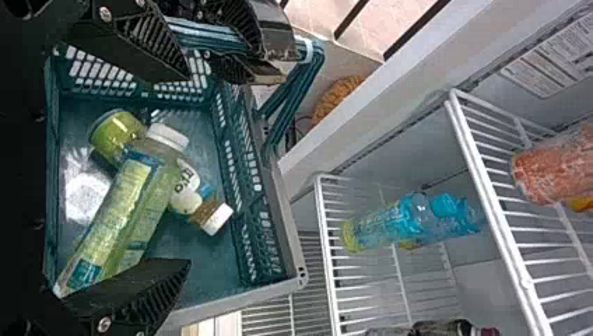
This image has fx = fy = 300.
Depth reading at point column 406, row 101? 409 mm
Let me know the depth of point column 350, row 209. 606 mm
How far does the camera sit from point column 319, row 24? 1280 mm
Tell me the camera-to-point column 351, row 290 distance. 542 mm
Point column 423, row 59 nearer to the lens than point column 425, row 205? yes
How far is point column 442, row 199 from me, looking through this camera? 411 mm
